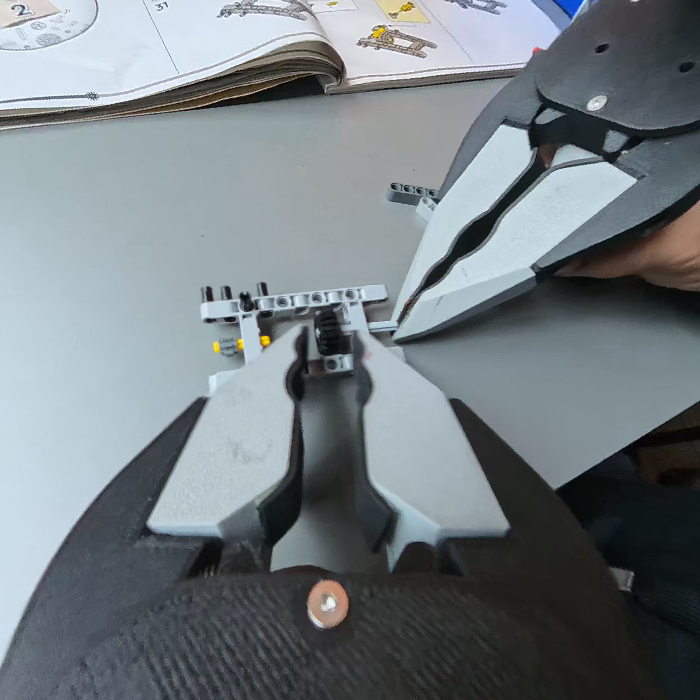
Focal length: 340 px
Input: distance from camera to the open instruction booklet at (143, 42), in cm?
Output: 20.8 cm.
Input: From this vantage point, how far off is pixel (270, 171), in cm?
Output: 20.4 cm.
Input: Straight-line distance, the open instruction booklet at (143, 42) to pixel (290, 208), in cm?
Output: 13.8 cm.
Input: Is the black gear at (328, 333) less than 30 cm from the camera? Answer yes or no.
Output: Yes.
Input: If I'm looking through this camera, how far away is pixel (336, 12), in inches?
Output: 11.0 in.
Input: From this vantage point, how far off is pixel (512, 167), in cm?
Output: 15.1 cm.
